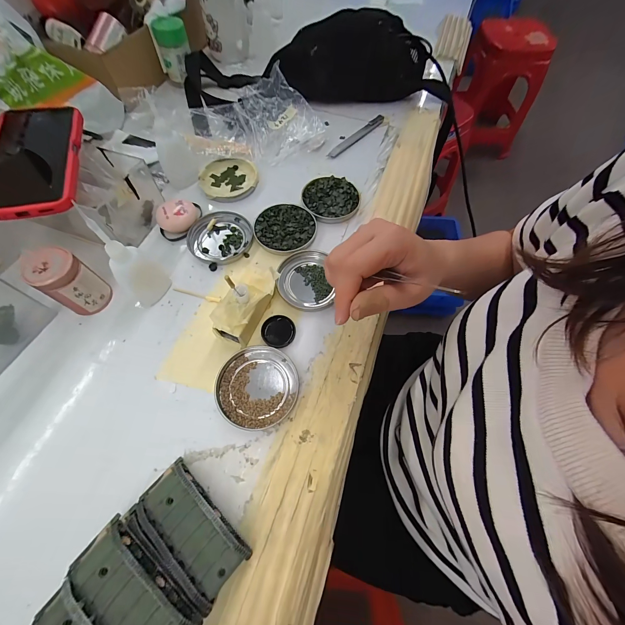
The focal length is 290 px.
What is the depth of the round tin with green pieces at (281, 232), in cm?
36.8
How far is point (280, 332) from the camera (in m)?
0.306
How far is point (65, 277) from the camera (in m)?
0.275
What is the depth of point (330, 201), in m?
0.383
